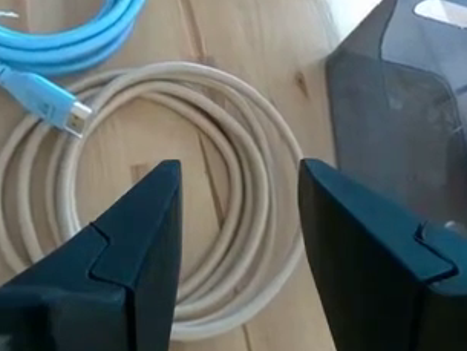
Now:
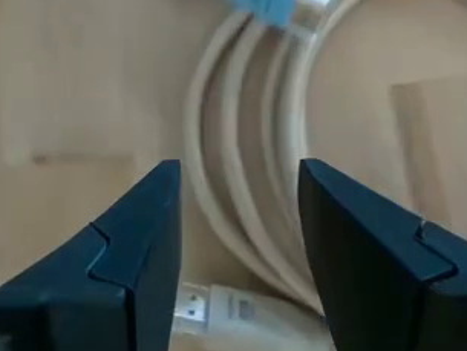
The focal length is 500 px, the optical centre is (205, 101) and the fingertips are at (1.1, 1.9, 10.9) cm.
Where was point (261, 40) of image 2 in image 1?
[46, 136]
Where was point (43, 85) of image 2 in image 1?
out of view
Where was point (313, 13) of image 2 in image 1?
[81, 118]
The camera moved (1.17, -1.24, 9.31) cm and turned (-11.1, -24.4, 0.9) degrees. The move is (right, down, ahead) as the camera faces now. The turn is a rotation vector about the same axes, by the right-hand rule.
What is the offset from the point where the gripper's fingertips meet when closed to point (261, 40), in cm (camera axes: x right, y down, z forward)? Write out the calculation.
Same point in image 1: (46, 136)
Lens distortion: small
With the camera's turn undone = (46, 136) rotated by (11.1, 24.4, -0.9) degrees = (264, 39)
Shift in x = 264 - 261 = 3 px, too small to triangulate
Depth ≈ 17.1 cm
Right of the camera = (x - centre x) · depth / focal length = (261 - 205) · 17.1 / 500 = 1.9 cm
Down from the camera = (y - centre y) · depth / focal length = (40 - 101) · 17.1 / 500 = -2.1 cm
From the fingertips = (right, down, depth) - fingertips = (1.9, -2.1, 17.1) - (1.1, 1.9, 10.9) = (0.8, -4.0, 6.2) cm
Is that point where the fingertips would close? no
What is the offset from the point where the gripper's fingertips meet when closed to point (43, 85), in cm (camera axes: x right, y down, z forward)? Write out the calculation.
Same point in image 1: out of view, so can't triangulate
Depth ≈ 16.8 cm
Right of the camera = (x - centre x) · depth / focal length = (43 - 205) · 16.8 / 500 = -5.4 cm
Down from the camera = (y - centre y) · depth / focal length = (85 - 101) · 16.8 / 500 = -0.5 cm
From the fingertips = (right, down, depth) - fingertips = (-5.4, -0.5, 16.8) - (1.1, 1.9, 10.9) = (-6.5, -2.4, 5.9) cm
Is that point where the fingertips would close? no
